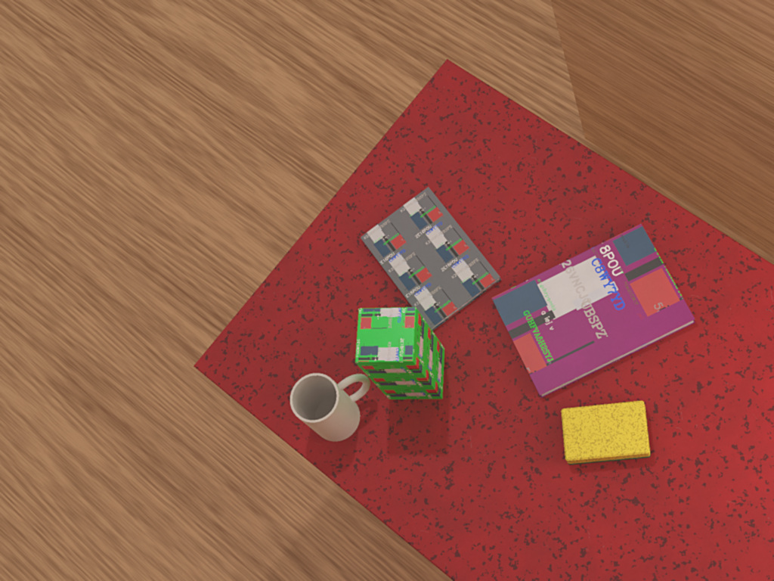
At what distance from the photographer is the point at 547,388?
1.809 m

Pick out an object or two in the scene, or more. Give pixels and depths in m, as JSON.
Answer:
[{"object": "sponge", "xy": [605, 433], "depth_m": 1.758}, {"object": "mug", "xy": [322, 399], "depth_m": 1.887}]

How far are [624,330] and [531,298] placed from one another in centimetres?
13.4

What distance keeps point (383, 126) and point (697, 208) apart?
25.91 inches

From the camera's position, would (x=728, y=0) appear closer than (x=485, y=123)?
Yes

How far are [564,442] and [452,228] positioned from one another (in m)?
0.350

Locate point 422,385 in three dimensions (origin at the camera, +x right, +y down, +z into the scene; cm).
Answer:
(4.7, 12.4, 179.4)

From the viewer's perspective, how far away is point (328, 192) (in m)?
2.785

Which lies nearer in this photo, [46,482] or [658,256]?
[658,256]

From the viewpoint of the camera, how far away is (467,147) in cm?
197.2

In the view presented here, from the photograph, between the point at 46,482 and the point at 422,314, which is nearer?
the point at 422,314

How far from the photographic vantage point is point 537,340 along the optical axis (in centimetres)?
183.5

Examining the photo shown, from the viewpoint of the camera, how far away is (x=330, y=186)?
2.788 m

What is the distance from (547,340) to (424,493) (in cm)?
26.1

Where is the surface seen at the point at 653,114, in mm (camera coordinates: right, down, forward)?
(453, -299, 2329)

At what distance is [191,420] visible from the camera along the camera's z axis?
2690mm

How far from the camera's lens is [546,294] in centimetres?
185.3

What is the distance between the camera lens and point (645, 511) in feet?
5.709
